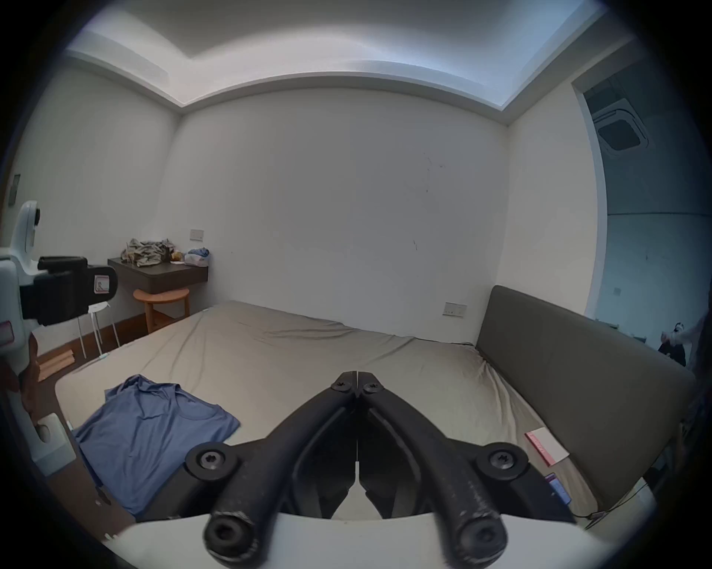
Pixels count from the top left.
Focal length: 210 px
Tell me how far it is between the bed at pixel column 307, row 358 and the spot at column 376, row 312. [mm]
It comes to 640 millimeters.
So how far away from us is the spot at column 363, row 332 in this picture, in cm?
That's 144.3 centimeters.
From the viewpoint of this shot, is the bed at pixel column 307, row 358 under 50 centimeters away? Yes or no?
No.
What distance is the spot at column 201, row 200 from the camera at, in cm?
143.1 centimeters.
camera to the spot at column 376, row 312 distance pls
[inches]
Depth: 58.1 inches.
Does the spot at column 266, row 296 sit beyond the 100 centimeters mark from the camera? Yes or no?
Yes.
